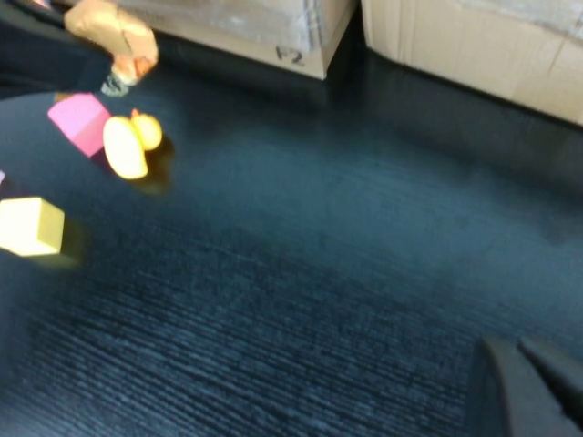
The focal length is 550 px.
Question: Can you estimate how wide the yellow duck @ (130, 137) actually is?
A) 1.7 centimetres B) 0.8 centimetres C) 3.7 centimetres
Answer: C) 3.7 centimetres

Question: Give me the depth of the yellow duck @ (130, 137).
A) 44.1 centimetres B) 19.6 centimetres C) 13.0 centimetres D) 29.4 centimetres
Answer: A) 44.1 centimetres

